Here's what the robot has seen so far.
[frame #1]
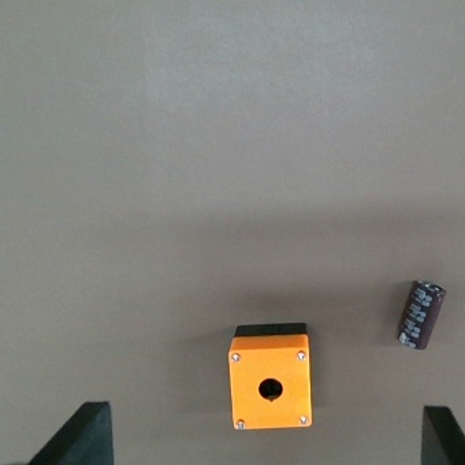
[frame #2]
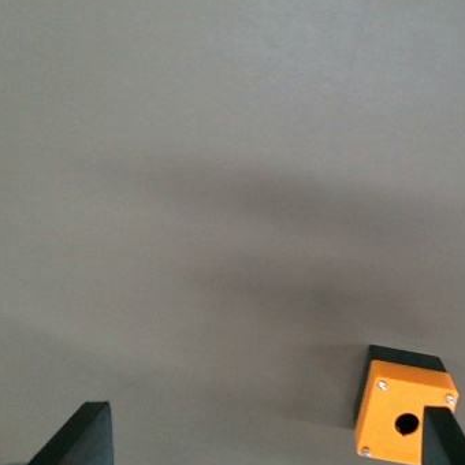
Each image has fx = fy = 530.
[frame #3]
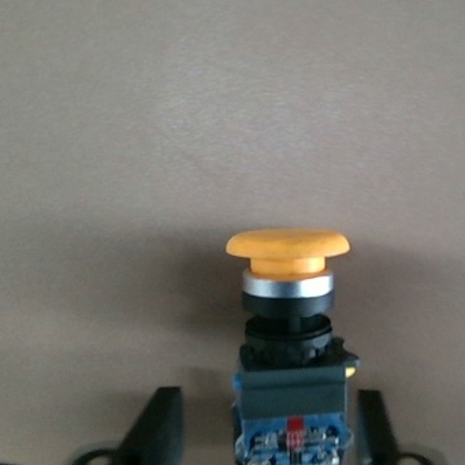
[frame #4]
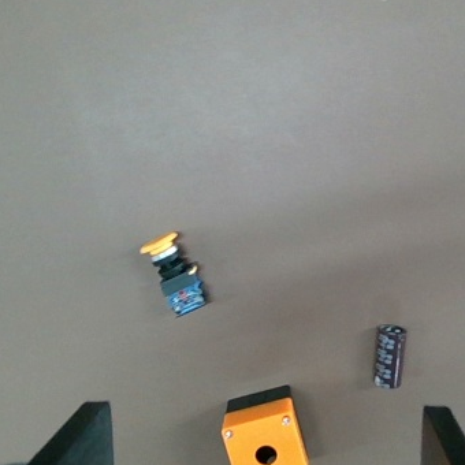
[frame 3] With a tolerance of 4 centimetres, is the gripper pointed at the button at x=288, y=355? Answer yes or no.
Yes.

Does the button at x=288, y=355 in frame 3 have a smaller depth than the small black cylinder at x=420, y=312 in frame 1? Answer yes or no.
Yes.

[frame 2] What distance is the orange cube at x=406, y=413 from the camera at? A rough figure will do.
47 centimetres.

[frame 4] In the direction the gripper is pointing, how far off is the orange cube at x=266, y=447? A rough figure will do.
35 centimetres.

